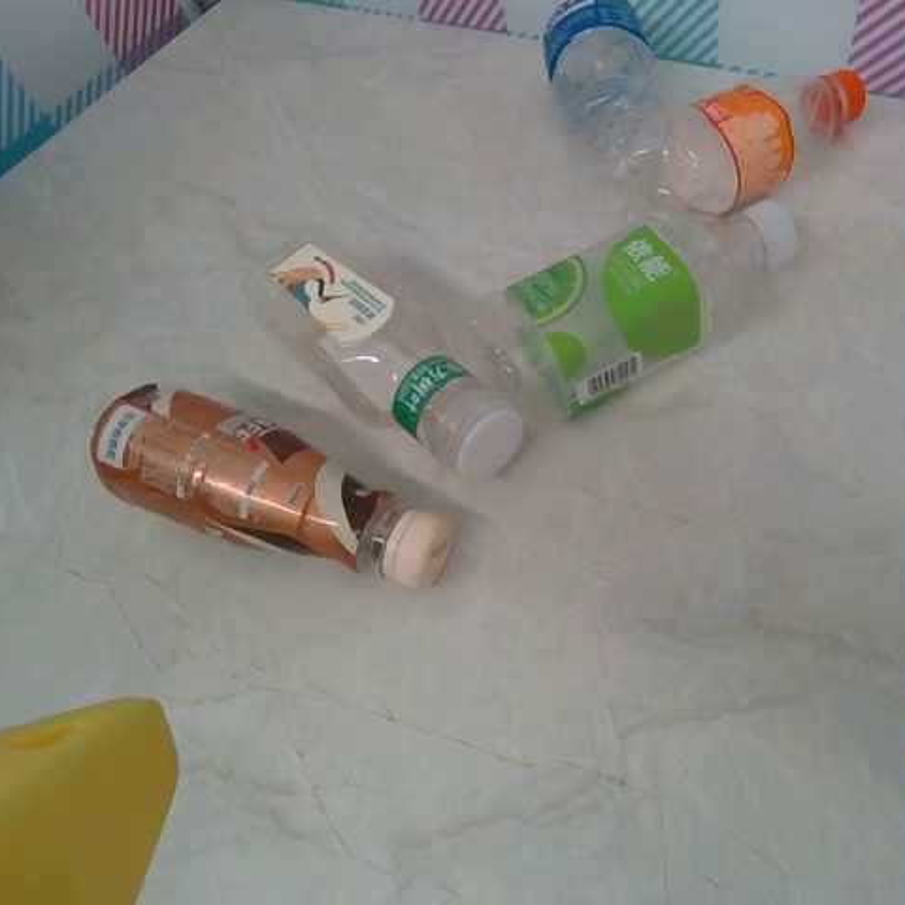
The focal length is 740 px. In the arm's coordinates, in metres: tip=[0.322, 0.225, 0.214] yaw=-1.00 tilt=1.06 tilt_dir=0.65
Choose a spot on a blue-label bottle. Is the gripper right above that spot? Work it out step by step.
Blue-label bottle: pixel (596, 49)
Going straight down, the gripper lands at: (622, 872)
Offset right in the picture ~ 0.020 m, ignoring height (the point only appears left of the landing spot because of the viewpoint)
Offset up in the picture ~ 0.415 m
Picture right, in the arm's axes = (cos(yaw), sin(yaw)) = (cos(-1.00), sin(-1.00)) = (0.540, -0.841)
Picture up, in the arm's axes = (-sin(yaw), cos(yaw)) = (0.841, 0.540)
Move = offset right * picture right + offset up * picture up = 0.020 * (0.540, -0.841) + 0.415 * (0.841, 0.540) = (0.360, 0.207) m
Target = tip + move = (0.322, 0.225) + (0.360, 0.207) = (0.682, 0.432) m
Length of the move = sqrt(0.360**2 + 0.207**2) = 0.415 m
Lined up (within 0.02 m)? 0.415 >= 0.02, so no
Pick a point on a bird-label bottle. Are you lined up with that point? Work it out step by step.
Bird-label bottle: pixel (378, 351)
Going straight down, the gripper lands at: (622, 872)
Offset right in the picture ~ -0.093 m
Offset up in the picture ~ 0.205 m
Picture right, in the arm's axes = (cos(yaw), sin(yaw)) = (cos(-1.00), sin(-1.00)) = (0.540, -0.841)
Picture up, in the arm's axes = (-sin(yaw), cos(yaw)) = (0.841, 0.540)
Move = offset right * picture right + offset up * picture up = -0.093 * (0.540, -0.841) + 0.205 * (0.841, 0.540) = (0.122, 0.189) m
Target = tip + move = (0.322, 0.225) + (0.122, 0.189) = (0.444, 0.414) m
Length of the move = sqrt(0.122**2 + 0.189**2) = 0.225 m
Lined up (within 0.02 m)? 0.225 >= 0.02, so no
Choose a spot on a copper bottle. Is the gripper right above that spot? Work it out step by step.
Copper bottle: pixel (247, 481)
Going straight down, the gripper lands at: (622, 872)
Offset right in the picture ~ -0.145 m
Offset up in the picture ~ 0.143 m
Picture right, in the arm's axes = (cos(yaw), sin(yaw)) = (cos(-1.00), sin(-1.00)) = (0.540, -0.841)
Picture up, in the arm's axes = (-sin(yaw), cos(yaw)) = (0.841, 0.540)
Move = offset right * picture right + offset up * picture up = -0.145 * (0.540, -0.841) + 0.143 * (0.841, 0.540) = (0.042, 0.199) m
Target = tip + move = (0.322, 0.225) + (0.042, 0.199) = (0.364, 0.424) m
Length of the move = sqrt(0.042**2 + 0.199**2) = 0.203 m
Lined up (within 0.02 m)? 0.203 >= 0.02, so no
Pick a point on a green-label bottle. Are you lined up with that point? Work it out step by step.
Green-label bottle: pixel (632, 313)
Going straight down, the gripper lands at: (622, 872)
Offset right in the picture ~ 0.022 m
Offset up in the picture ~ 0.209 m
Picture right, in the arm's axes = (cos(yaw), sin(yaw)) = (cos(-1.00), sin(-1.00)) = (0.540, -0.841)
Picture up, in the arm's axes = (-sin(yaw), cos(yaw)) = (0.841, 0.540)
Move = offset right * picture right + offset up * picture up = 0.022 * (0.540, -0.841) + 0.209 * (0.841, 0.540) = (0.188, 0.094) m
Target = tip + move = (0.322, 0.225) + (0.188, 0.094) = (0.510, 0.319) m
Length of the move = sqrt(0.188**2 + 0.094**2) = 0.210 m
Lined up (within 0.02 m)? 0.210 >= 0.02, so no
